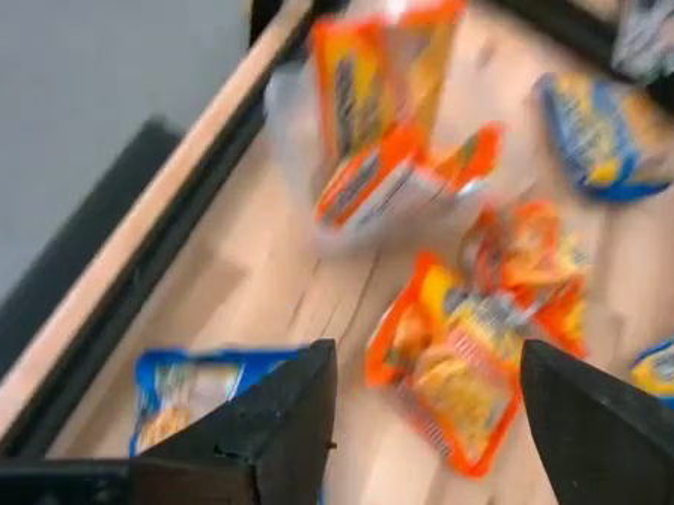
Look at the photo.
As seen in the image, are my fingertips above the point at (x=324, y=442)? yes
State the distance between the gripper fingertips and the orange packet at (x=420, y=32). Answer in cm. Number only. 28.9
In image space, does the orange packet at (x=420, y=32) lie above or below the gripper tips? above
